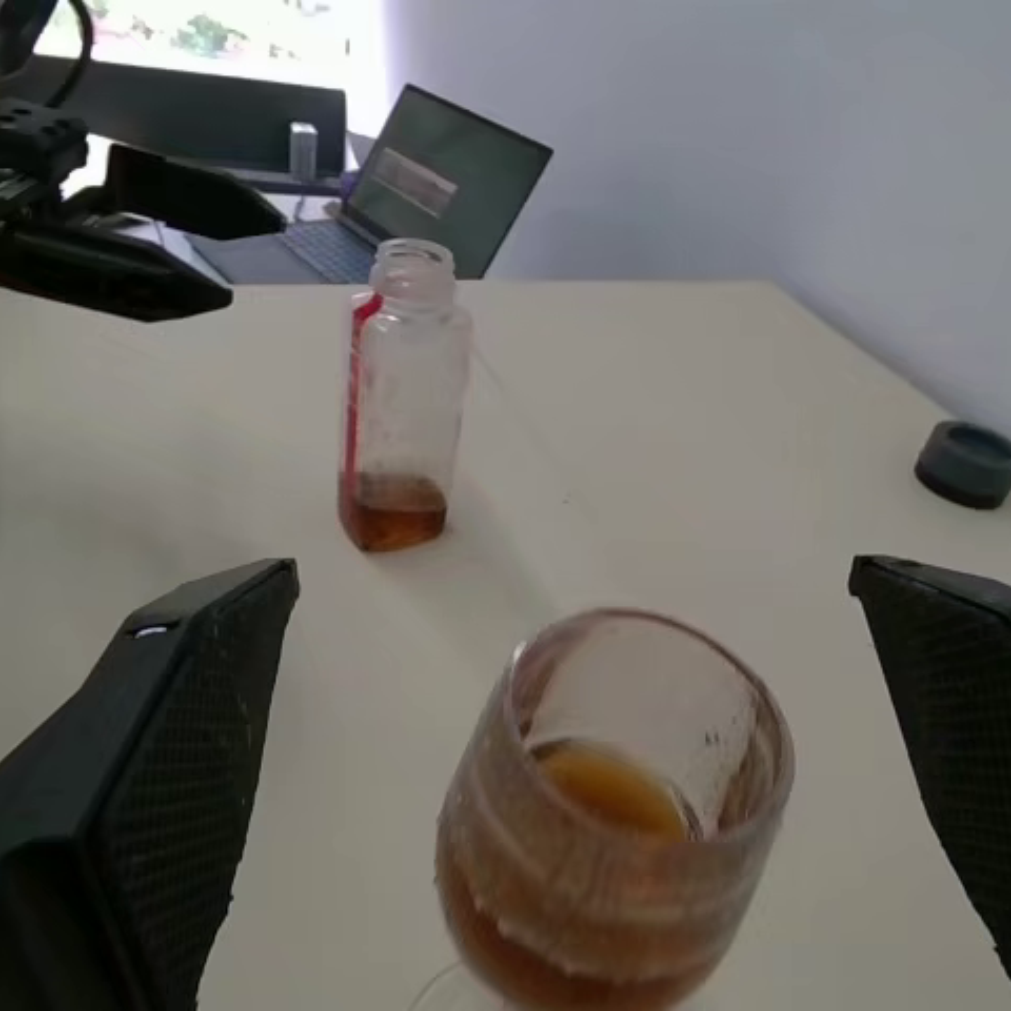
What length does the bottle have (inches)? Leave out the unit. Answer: 6.3
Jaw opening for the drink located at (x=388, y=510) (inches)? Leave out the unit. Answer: 2.2
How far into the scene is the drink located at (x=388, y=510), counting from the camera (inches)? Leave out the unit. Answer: 16.8
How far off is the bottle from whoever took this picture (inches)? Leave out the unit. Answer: 15.1
